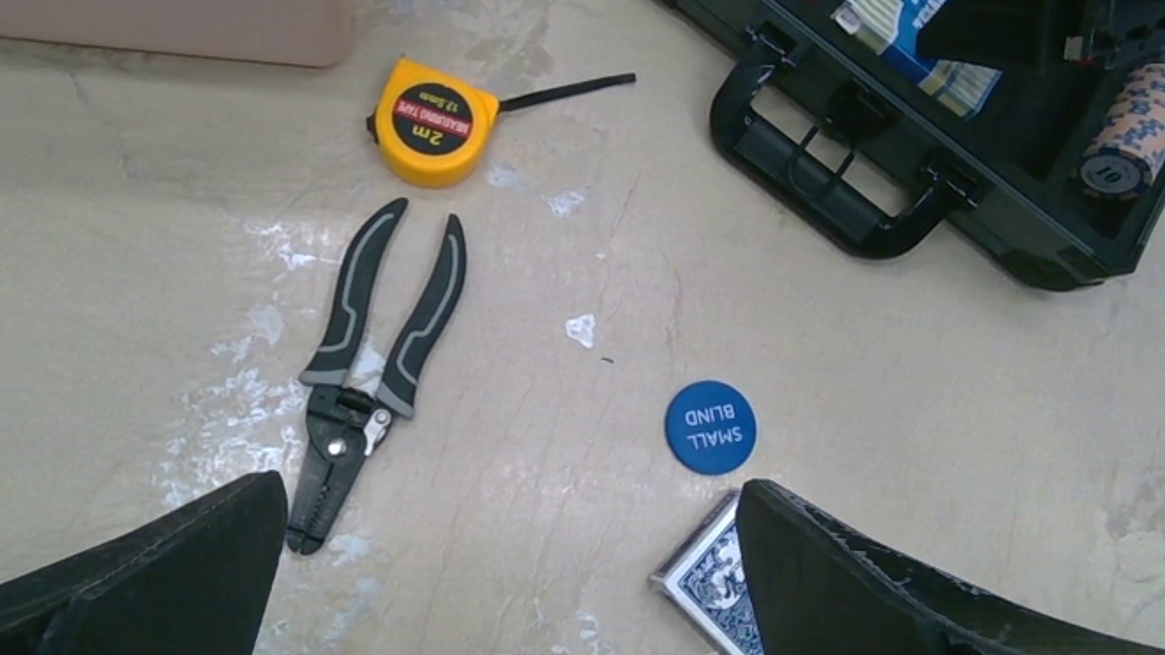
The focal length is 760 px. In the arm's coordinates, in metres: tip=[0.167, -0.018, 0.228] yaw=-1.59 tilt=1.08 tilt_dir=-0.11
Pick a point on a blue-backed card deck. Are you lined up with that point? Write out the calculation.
Blue-backed card deck: at (701, 576)
Where the gripper would land, going straight down: (447, 522)
Offset right in the picture ≈ 0.119 m
Offset up in the picture ≈ -0.024 m
Picture right, in the arm's axes = (cos(yaw), sin(yaw)) = (cos(-1.59), sin(-1.59)) = (-0.019, -1.000)
Picture up, in the arm's axes = (-sin(yaw), cos(yaw)) = (1.000, -0.019)
Move = offset right × picture right + offset up × picture up = 0.119 × (-0.019, -1.000) + (-0.024) × (1.000, -0.019) = (-0.026, -0.119) m
Goal = tip + move = (0.167, -0.018) + (-0.026, -0.119) = (0.141, -0.137) m
Distance to move = √((-0.026)² + (-0.119)²) = 0.122 m
Lined up (within 0.02 m)? 0.122 ≥ 0.02, so no
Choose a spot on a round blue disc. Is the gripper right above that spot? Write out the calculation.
Round blue disc: at (712, 421)
Where the gripper would land, going straight down: (447, 522)
Offset right in the picture ≈ 0.134 m
Offset up in the picture ≈ 0.054 m
Picture right, in the arm's axes = (cos(yaw), sin(yaw)) = (cos(-1.59), sin(-1.59)) = (-0.019, -1.000)
Picture up, in the arm's axes = (-sin(yaw), cos(yaw)) = (1.000, -0.019)
Move = offset right × picture right + offset up × picture up = 0.134 × (-0.019, -1.000) + 0.054 × (1.000, -0.019) = (0.051, -0.135) m
Goal = tip + move = (0.167, -0.018) + (0.051, -0.135) = (0.218, -0.153) m
Distance to move = √(0.051² + (-0.135)²) = 0.144 m
Lined up (within 0.02 m)? 0.144 ≥ 0.02, so no
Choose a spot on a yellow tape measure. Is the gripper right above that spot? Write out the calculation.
Yellow tape measure: at (431, 122)
Where the gripper would land, going straight down: (447, 522)
Offset right in the picture ≈ -0.017 m
Offset up in the picture ≈ 0.196 m
Picture right, in the arm's axes = (cos(yaw), sin(yaw)) = (cos(-1.59), sin(-1.59)) = (-0.019, -1.000)
Picture up, in the arm's axes = (-sin(yaw), cos(yaw)) = (1.000, -0.019)
Move = offset right × picture right + offset up × picture up = -0.017 × (-0.019, -1.000) + 0.196 × (1.000, -0.019) = (0.196, 0.013) m
Goal = tip + move = (0.167, -0.018) + (0.196, 0.013) = (0.363, -0.005) m
Distance to move = √(0.196² + 0.013²) = 0.196 m
Lined up (within 0.02 m)? 0.196 ≥ 0.02, so no
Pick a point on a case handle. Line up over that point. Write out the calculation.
Case handle: at (872, 235)
Where the gripper would land, going straight down: (447, 522)
Offset right in the picture ≈ 0.225 m
Offset up in the picture ≈ 0.156 m
Picture right, in the arm's axes = (cos(yaw), sin(yaw)) = (cos(-1.59), sin(-1.59)) = (-0.019, -1.000)
Picture up, in the arm's axes = (-sin(yaw), cos(yaw)) = (1.000, -0.019)
Move = offset right × picture right + offset up × picture up = 0.225 × (-0.019, -1.000) + 0.156 × (1.000, -0.019) = (0.152, -0.228) m
Goal = tip + move = (0.167, -0.018) + (0.152, -0.228) = (0.319, -0.246) m
Distance to move = √(0.152² + (-0.228)²) = 0.274 m
Lined up before moving (within 0.02 m)? 0.274 ≥ 0.02, so no
